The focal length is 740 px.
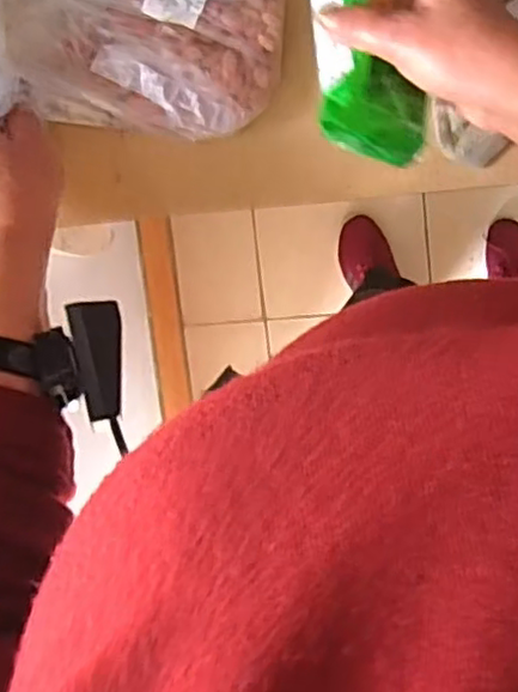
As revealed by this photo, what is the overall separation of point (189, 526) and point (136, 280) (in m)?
0.995

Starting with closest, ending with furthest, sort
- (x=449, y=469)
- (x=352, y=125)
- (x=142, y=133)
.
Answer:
(x=449, y=469), (x=352, y=125), (x=142, y=133)

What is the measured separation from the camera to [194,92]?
48.7 cm

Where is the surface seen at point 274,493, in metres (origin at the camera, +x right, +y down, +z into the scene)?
(0.005, 0.040, 0.207)

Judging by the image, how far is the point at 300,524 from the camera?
0.195 m

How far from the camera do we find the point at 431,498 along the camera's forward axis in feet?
0.610

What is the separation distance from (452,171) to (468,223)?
749 millimetres

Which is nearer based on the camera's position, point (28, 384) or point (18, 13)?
point (28, 384)

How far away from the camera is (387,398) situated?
0.709ft

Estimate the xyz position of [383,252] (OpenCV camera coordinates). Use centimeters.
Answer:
(21.6, -16.2, 124.7)

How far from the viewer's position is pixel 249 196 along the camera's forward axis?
55.8 centimetres

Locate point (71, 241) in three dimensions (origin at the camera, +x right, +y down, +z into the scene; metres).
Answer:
(-0.228, -0.132, 0.944)

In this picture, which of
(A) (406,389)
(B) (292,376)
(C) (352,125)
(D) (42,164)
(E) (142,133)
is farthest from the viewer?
(E) (142,133)

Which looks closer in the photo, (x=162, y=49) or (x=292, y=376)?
(x=292, y=376)

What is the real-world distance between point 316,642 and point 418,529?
0.035 m

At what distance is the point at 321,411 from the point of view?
22.2 cm

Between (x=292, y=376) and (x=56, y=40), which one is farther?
(x=56, y=40)

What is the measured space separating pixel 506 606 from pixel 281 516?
63mm

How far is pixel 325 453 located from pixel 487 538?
2.05 inches

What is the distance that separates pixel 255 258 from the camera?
1.333 meters

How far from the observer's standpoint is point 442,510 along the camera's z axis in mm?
183

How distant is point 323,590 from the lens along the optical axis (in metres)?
0.179

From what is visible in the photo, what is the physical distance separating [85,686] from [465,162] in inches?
16.67
